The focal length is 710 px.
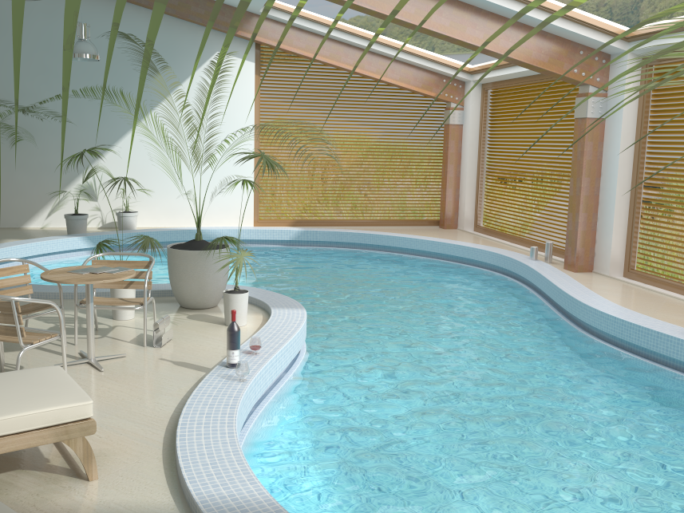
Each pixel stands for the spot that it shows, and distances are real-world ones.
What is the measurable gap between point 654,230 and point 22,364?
8010mm

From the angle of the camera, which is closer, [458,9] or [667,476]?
[667,476]

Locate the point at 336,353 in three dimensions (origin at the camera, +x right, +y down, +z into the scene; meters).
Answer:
(-0.05, 0.94, 6.88)

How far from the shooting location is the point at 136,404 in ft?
15.6

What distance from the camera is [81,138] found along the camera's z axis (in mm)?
13309

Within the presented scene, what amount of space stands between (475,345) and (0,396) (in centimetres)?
485

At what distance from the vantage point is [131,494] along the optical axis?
3.56m

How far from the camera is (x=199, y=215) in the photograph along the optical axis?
7.47 meters

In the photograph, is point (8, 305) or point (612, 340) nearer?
point (8, 305)

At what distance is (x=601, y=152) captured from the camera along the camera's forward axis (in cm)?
1002

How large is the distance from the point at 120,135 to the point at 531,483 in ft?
36.8

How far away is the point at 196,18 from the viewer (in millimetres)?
13139

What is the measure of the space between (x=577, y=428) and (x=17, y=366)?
156 inches

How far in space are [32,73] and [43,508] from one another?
11.4m

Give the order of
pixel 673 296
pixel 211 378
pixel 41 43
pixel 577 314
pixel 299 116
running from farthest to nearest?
pixel 299 116 > pixel 41 43 > pixel 673 296 > pixel 577 314 > pixel 211 378

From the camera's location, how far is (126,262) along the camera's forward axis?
6347 millimetres

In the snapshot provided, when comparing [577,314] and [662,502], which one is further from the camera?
[577,314]

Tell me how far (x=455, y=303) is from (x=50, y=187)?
27.4ft

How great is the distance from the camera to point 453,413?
17.8 ft

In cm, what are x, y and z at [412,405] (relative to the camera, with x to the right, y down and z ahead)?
(55, 117, 558)

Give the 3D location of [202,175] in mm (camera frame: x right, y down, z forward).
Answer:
(-2764, -1595, 13952)

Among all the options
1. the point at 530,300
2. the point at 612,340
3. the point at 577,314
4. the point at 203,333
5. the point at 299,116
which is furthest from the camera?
the point at 299,116

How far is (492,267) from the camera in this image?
460 inches
